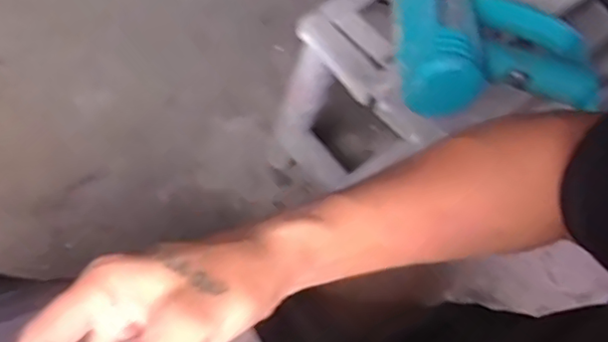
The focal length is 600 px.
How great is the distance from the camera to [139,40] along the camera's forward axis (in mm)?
1209

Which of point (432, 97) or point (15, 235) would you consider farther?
point (15, 235)

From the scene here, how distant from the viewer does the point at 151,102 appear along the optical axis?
1.032 m

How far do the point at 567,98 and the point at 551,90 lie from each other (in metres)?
0.018

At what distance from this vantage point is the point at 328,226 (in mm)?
325

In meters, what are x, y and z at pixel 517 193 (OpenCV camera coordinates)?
(0.124, 0.015, 0.364)

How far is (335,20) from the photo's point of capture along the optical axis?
2.223ft

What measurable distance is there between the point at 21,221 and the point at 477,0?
74.3 cm

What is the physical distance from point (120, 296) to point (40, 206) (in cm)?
76.3

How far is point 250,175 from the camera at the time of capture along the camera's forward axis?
100.0cm

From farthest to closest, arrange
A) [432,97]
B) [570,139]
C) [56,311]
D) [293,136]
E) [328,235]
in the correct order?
[293,136] → [432,97] → [570,139] → [328,235] → [56,311]

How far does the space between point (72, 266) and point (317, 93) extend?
0.483 meters

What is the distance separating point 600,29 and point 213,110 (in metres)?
0.582

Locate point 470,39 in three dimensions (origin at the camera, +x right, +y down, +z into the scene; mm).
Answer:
(151, -119, 588)

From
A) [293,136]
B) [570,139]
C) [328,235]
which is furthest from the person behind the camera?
[293,136]

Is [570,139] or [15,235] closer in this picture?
[570,139]

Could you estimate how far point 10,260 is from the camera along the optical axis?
2.958 ft

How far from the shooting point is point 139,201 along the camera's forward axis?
1000mm

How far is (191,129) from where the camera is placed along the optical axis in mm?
1027

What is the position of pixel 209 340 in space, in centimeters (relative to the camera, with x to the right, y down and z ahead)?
(-4.6, 8.1, 27.4)

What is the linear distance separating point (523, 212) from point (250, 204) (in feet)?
2.130

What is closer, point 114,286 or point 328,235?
point 114,286

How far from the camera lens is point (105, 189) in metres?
0.997
